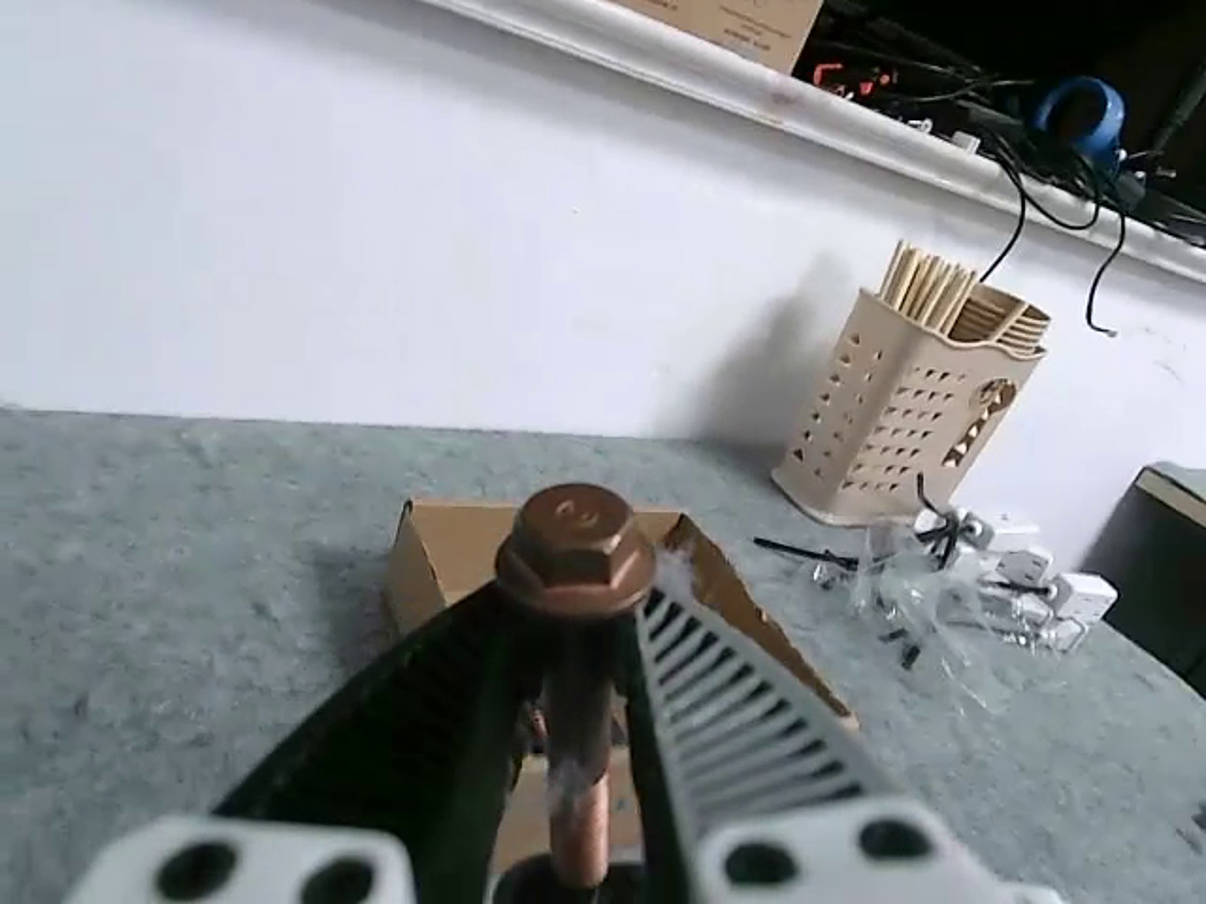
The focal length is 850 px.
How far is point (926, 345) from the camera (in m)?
0.56
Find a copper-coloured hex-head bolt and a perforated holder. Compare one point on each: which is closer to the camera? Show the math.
Copper-coloured hex-head bolt: at (575, 560), depth ~ 10.9 cm
Perforated holder: at (911, 400), depth ~ 58.0 cm
Compare the depths: 10.9 < 58.0
Closer: copper-coloured hex-head bolt
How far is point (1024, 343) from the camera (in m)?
0.60
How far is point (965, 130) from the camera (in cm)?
63.4
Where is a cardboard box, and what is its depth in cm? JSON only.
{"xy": [424, 569], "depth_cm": 34.4}
